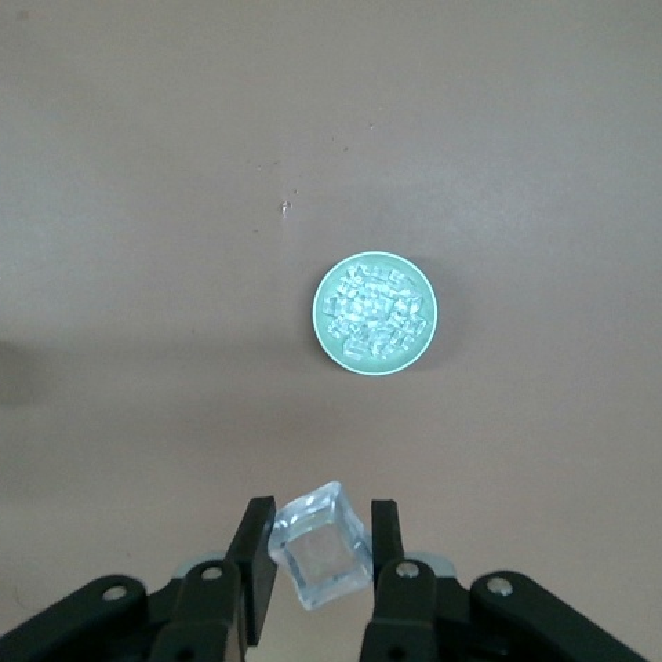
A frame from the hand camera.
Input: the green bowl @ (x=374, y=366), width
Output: roughly 135 millimeters
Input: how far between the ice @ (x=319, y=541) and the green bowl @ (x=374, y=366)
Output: roughly 440 millimeters
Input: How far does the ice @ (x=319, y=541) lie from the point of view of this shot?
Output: roughly 167 millimeters
